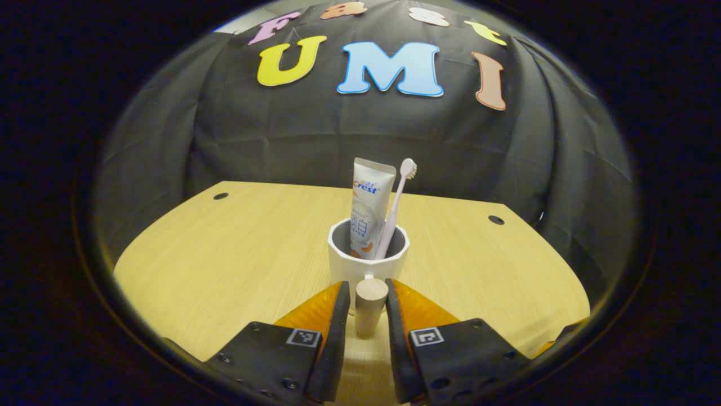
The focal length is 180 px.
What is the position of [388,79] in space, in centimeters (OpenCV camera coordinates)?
(10.8, -55.4, 52.8)

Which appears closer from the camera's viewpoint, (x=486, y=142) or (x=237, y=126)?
(x=486, y=142)

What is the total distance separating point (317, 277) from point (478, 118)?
32.83 inches

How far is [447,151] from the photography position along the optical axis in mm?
626

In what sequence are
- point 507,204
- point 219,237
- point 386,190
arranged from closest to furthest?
point 386,190, point 219,237, point 507,204

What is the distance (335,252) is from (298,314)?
8.2cm

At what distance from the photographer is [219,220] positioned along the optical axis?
36.9 centimetres

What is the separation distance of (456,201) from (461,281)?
42.4cm

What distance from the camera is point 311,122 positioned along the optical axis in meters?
0.642

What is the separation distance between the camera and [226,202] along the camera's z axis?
0.459 meters

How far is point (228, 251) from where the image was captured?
27.8 cm

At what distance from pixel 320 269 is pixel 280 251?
0.315 ft

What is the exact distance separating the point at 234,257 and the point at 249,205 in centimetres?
24.0

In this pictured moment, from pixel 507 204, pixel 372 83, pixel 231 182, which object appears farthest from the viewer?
pixel 507 204

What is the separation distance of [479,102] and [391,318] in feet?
2.808

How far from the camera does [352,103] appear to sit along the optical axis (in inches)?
23.36

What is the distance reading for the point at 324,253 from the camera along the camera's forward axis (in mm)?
318

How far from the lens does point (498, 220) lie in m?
0.470

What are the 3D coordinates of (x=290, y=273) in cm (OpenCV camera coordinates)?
(-11.8, 13.0, 26.0)

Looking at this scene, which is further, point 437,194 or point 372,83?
point 437,194

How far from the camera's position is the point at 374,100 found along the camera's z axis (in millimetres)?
576

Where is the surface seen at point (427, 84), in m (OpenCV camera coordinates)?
(0.260, -0.535, 0.514)

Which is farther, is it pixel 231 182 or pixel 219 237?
pixel 231 182
